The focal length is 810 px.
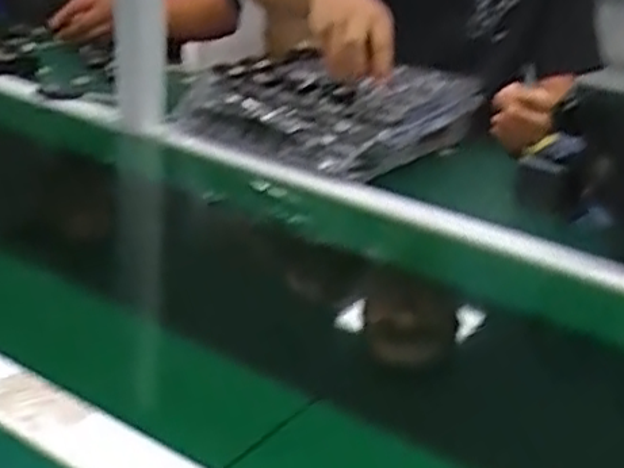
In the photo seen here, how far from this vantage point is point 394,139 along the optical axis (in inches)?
34.39

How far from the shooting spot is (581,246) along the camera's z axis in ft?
2.70

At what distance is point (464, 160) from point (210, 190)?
32.3 centimetres

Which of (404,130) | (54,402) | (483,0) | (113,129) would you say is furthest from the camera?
(483,0)

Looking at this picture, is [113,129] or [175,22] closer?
[113,129]

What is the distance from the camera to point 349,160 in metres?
0.85

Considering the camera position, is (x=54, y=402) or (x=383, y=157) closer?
(x=54, y=402)

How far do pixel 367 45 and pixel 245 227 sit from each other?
330mm

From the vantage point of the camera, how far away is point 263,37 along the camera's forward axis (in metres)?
1.50

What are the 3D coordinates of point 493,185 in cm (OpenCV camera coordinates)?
(23.8, -6.3, 105.2)

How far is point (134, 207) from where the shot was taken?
3.885 feet

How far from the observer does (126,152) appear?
3.372ft

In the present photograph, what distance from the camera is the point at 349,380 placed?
153.7 cm

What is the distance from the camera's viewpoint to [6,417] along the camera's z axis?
472 mm

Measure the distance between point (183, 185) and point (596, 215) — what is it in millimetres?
512

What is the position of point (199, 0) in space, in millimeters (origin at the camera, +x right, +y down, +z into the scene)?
(-188, -390, 1363)

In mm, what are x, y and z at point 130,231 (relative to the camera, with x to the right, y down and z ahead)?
(-283, -3, 1279)

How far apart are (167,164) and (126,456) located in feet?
1.95

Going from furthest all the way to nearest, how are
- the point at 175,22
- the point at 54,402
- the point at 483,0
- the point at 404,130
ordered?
the point at 175,22 → the point at 483,0 → the point at 404,130 → the point at 54,402

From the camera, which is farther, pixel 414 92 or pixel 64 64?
pixel 64 64

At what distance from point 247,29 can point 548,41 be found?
0.52 metres

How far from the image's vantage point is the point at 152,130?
0.95 metres

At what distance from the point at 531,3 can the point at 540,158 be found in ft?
1.62
